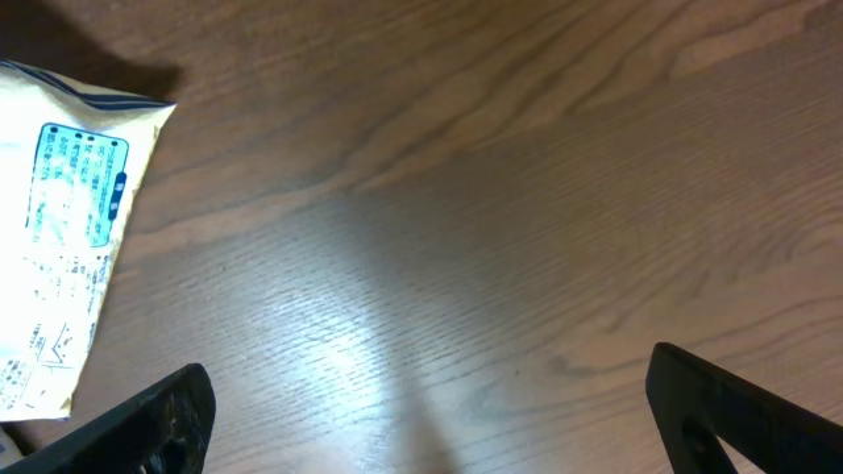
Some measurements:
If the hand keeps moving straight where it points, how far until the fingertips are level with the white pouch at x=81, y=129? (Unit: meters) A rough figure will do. 0.13 metres.
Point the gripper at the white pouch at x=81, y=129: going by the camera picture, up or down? Up.
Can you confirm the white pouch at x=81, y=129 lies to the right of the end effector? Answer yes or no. No.
